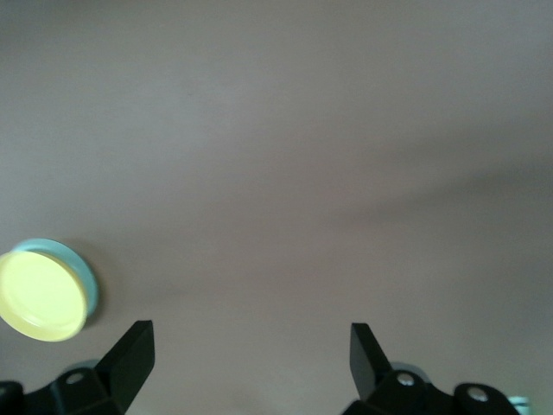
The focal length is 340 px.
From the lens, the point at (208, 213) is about 55.5 cm away.
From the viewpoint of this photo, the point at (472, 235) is 51.0 cm away.
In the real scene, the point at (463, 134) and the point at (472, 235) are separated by 15.6 cm, point to point.
